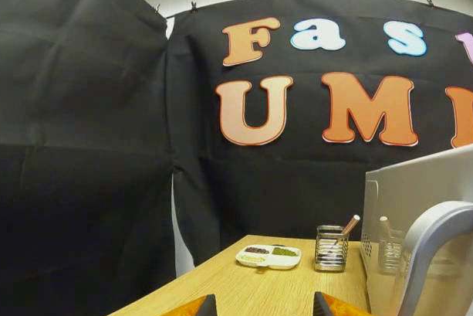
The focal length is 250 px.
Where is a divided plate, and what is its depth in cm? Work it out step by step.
Position in the image: (268, 256)
Endpoints: (235, 255), (301, 258)
Apparent size = sqrt((301 - 235)^2 + (258 - 255)^2) = 66 px
Real size ≈ 17.1 cm
Depth = focal length * real size / apparent size = 250 * 17.1 / 66 = 64.8 cm
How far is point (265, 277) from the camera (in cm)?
50.8
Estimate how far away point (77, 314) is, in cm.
52.1
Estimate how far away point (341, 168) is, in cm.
87.3
